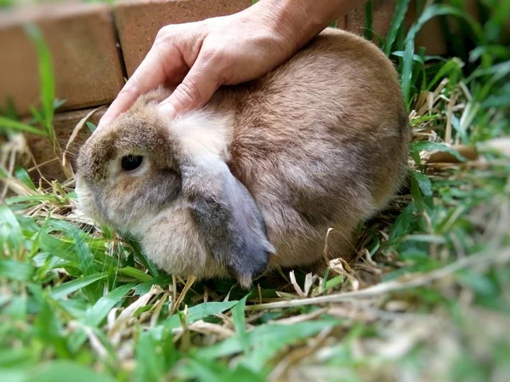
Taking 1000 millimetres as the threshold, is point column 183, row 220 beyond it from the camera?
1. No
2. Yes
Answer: 1
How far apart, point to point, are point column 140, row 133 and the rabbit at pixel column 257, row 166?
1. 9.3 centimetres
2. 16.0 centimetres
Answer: 1
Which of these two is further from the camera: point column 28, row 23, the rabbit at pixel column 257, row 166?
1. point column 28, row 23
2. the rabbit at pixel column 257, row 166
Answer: 2
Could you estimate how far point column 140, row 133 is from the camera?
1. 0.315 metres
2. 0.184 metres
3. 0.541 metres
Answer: 3
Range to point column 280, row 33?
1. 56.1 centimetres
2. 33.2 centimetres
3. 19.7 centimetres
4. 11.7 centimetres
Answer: 1
